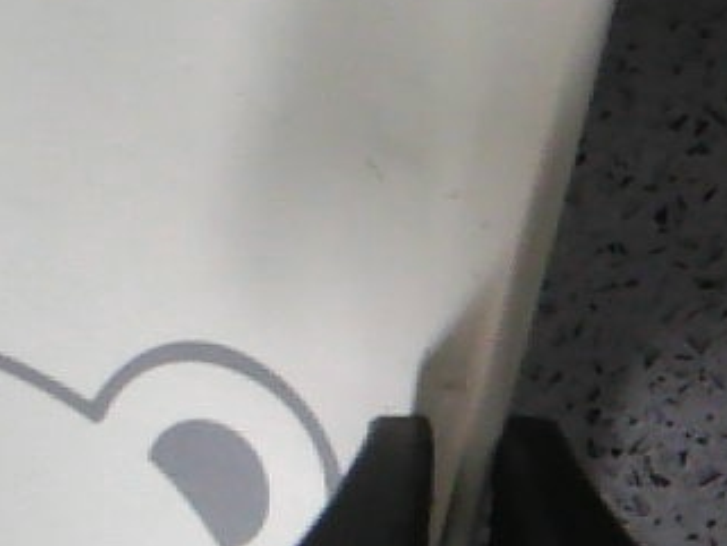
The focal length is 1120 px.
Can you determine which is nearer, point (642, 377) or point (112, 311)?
point (642, 377)

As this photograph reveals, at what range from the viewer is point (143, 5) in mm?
160

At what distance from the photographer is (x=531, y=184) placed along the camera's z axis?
5.83 inches

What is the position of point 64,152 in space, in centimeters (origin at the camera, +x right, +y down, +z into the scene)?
(-4.3, -1.8, 16.9)

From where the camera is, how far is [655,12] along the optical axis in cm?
13.8

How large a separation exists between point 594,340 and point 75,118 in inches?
3.18

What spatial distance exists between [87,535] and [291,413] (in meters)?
0.04

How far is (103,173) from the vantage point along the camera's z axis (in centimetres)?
16.8

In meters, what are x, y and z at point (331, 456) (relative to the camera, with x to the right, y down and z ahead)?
(-0.003, 0.017, 0.106)

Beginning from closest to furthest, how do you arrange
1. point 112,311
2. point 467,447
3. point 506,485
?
point 506,485, point 467,447, point 112,311

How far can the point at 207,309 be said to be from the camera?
167mm

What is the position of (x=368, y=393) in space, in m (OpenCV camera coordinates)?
(0.001, 0.017, 0.161)

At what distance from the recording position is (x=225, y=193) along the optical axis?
0.16 meters

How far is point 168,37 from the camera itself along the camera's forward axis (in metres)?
0.16

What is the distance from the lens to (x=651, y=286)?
0.15 m

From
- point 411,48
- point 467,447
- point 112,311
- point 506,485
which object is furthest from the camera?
point 112,311

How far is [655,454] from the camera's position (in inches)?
5.89

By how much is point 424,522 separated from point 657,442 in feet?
0.20

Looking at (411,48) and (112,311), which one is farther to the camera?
(112,311)

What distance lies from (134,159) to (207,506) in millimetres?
53

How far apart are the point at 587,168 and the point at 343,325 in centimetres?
4.2

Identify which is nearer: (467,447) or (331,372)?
(467,447)

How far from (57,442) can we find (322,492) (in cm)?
9.1
